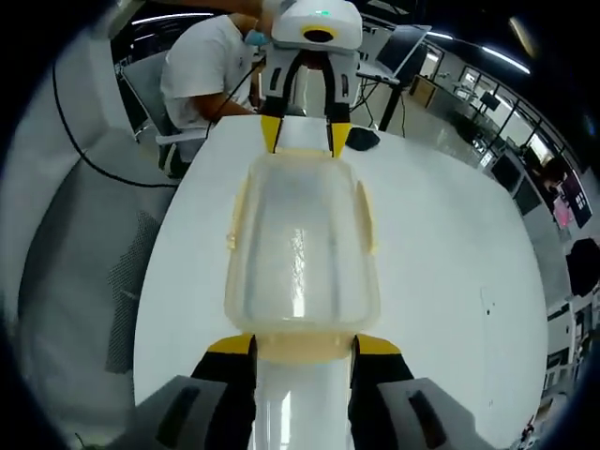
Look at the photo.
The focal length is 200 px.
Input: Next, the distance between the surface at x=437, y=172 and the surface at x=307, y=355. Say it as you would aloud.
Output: twenty-one inches
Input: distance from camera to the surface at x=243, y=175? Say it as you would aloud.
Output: thirteen inches
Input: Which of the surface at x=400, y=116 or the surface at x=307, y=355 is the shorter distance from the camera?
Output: the surface at x=307, y=355
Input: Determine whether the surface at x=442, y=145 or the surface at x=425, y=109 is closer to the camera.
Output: the surface at x=442, y=145
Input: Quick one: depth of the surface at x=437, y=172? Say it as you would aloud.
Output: sixteen inches
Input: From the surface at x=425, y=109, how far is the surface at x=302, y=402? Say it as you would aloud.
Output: one hundred ninety-six inches
